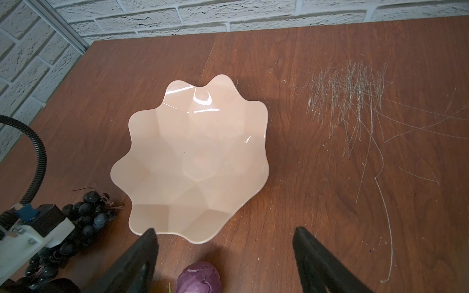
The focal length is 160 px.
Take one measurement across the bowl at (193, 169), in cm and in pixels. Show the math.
Actual span ≈ 23.6 cm
Edges: (129, 220), (248, 100)
Span in pixels = sqrt((248 - 129)^2 + (220 - 100)^2) = 169 px
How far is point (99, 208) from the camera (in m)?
0.282
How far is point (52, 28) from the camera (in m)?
0.578
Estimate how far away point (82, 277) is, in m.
0.274
